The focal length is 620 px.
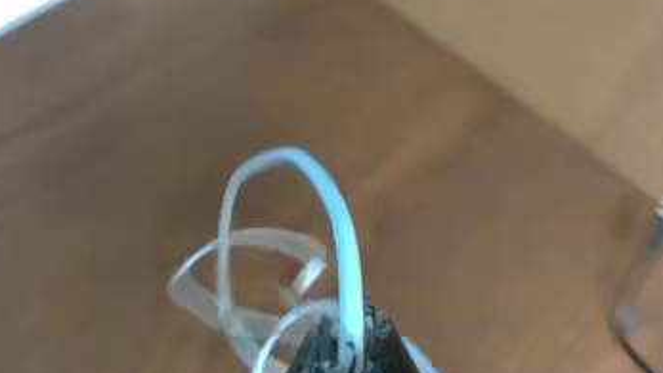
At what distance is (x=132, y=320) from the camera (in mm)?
415

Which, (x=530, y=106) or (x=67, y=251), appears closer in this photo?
(x=67, y=251)

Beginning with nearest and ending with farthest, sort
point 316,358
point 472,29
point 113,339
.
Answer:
point 316,358
point 113,339
point 472,29

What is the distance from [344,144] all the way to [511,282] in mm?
163

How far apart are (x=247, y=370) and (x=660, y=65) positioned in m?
0.343

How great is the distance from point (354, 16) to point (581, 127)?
0.723 ft

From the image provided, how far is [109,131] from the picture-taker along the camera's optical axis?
1.592ft

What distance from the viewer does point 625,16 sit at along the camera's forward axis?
41.2 cm

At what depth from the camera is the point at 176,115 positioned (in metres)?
0.497

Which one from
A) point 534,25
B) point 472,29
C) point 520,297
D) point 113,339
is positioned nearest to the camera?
point 113,339

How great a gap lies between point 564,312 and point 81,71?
420 mm

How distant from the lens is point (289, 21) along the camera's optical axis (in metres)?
0.553

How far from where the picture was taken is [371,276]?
0.440 m

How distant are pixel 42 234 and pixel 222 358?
0.518ft

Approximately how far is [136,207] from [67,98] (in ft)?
0.390

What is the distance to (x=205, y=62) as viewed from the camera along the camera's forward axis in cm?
52.5

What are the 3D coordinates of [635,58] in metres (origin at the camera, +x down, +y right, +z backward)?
(-0.089, 0.212, -0.426)

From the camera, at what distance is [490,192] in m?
0.480

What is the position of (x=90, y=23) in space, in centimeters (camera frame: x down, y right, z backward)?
(-14.3, -21.1, -53.7)

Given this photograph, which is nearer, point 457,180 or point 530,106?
point 457,180

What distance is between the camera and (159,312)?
419 millimetres

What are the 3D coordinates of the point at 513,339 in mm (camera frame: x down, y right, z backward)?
(104, 123, -425)
